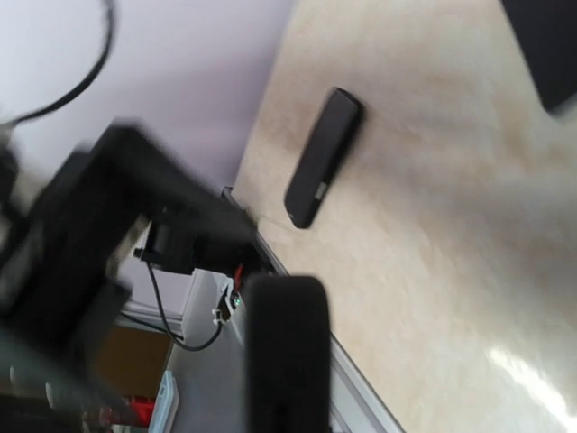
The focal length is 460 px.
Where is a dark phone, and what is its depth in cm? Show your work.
Position in the image: (337, 125)
Endpoints: (292, 221), (351, 95)
Size in pixels = √((351 - 292)² + (221 - 95)²) = 139 px
True size ≈ 15.2 cm
Depth = focal length × true size / size in pixels = 460 × 15.2 / 139 = 50.3 cm
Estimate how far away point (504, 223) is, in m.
0.265
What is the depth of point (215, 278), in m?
0.763
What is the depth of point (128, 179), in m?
0.213
